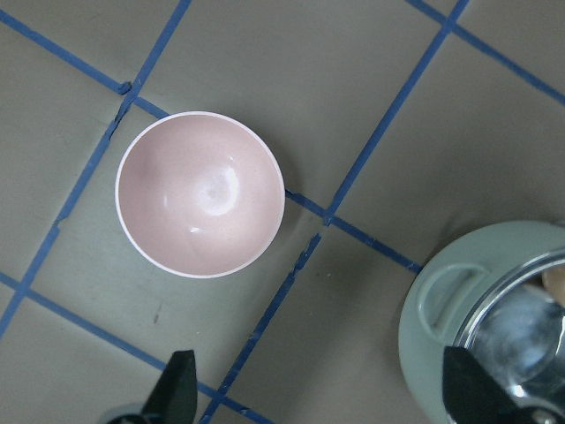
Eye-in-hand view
Tell me the horizontal and vertical moves to align the end effector with the pink bowl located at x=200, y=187. (in millimeters) Leave out the unit. Use signs: + is right and up.
(-104, 55)

Distance the end effector must still advance to draw even with the pink bowl? (in millimeters) Leave out the unit.
292

